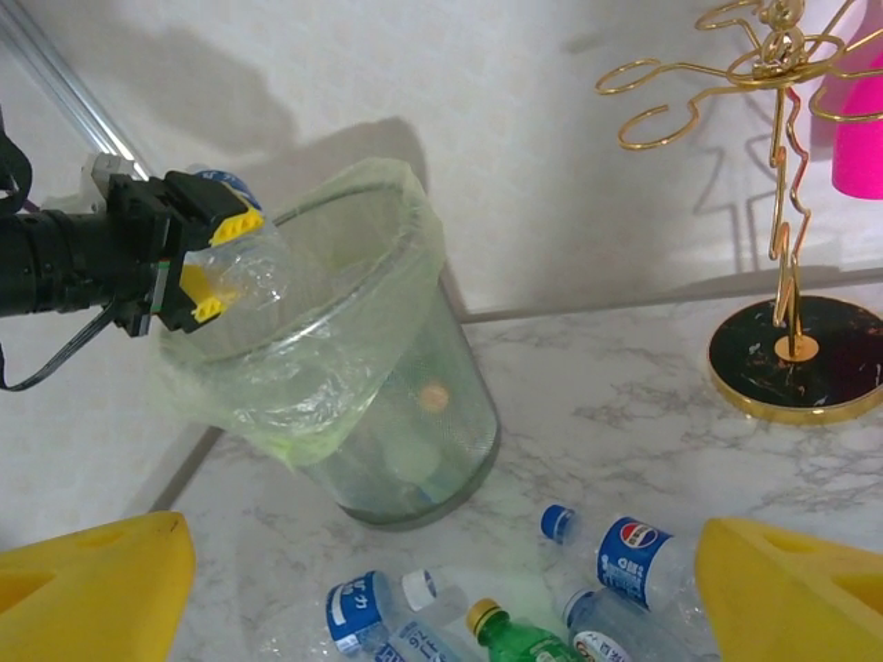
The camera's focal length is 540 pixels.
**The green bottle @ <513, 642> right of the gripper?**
yes

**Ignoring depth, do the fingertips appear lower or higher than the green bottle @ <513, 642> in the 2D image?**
higher

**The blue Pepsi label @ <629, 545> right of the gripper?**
yes

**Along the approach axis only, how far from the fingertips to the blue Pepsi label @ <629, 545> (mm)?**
234

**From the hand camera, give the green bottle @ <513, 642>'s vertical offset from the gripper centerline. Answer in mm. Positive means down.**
+293

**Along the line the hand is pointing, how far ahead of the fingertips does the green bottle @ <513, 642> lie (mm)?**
194

